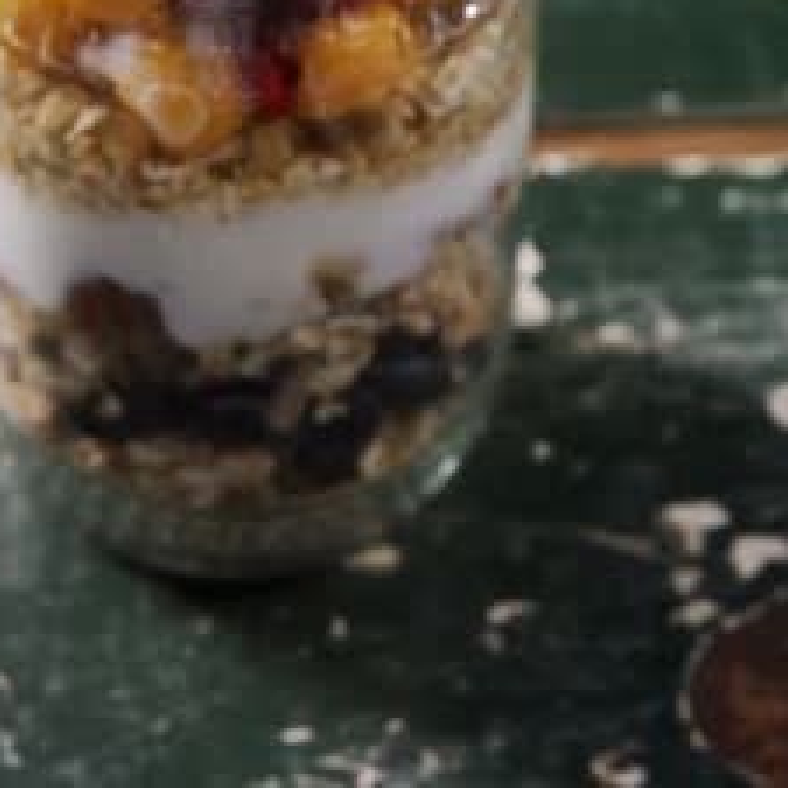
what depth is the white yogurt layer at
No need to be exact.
The camera sees the white yogurt layer at a depth of 491 mm.
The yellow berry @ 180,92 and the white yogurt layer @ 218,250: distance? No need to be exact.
The estimated distance from the white yogurt layer @ 218,250 to the yellow berry @ 180,92 is 24 mm.
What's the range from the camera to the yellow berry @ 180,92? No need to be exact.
The range from the camera to the yellow berry @ 180,92 is 478 mm.
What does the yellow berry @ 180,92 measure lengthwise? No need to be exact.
The overall length of the yellow berry @ 180,92 works out to 17 mm.
